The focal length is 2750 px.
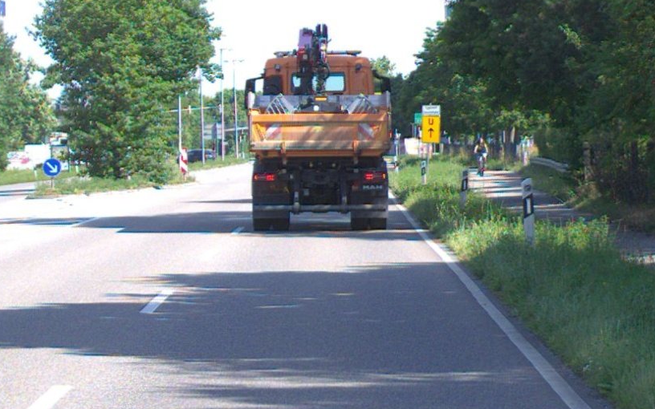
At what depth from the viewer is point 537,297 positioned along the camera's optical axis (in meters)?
25.7

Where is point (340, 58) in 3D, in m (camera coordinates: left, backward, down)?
(-0.24, -49.01, -2.58)

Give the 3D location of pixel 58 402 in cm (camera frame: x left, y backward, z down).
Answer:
(155, -1588, 113)

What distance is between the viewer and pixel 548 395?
1644cm

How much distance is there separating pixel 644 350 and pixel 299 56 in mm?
37442

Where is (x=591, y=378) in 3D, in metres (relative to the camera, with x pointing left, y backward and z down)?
(-1.69, -17.54, 1.11)

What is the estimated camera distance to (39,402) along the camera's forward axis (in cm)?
1595

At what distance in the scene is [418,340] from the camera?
2099 cm

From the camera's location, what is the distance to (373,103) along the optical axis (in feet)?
159

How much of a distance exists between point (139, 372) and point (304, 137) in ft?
100.0

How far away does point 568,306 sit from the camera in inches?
882

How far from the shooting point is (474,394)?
54.6 ft

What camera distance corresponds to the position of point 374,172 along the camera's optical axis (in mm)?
49213

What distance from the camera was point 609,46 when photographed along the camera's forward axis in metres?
44.8
